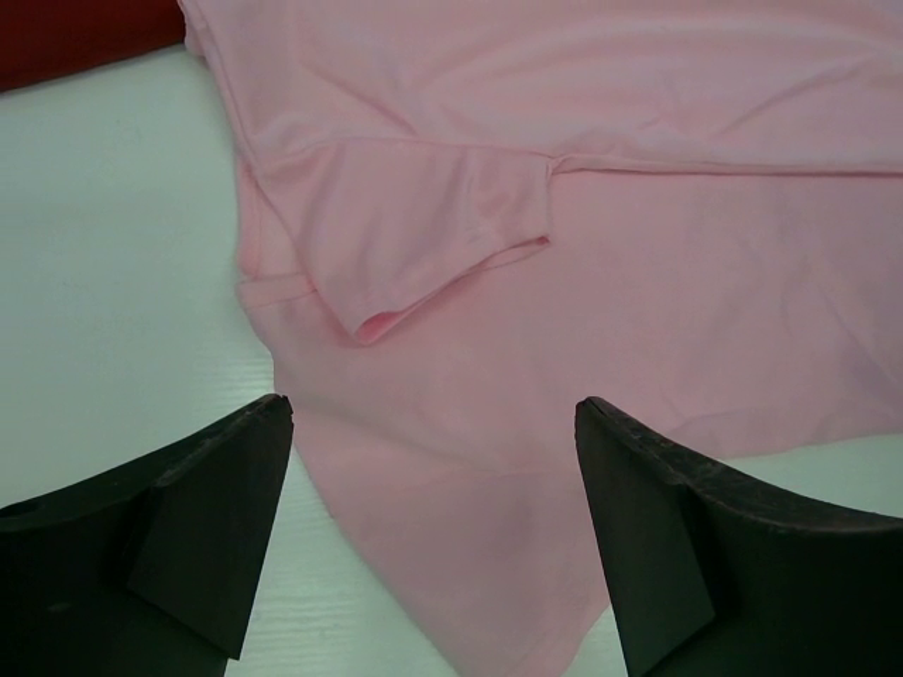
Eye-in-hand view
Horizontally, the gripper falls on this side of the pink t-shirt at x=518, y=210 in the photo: left
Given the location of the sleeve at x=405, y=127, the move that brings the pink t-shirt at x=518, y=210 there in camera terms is 6.8 centimetres to the left, 5.4 centimetres up and 1.0 centimetres forward.
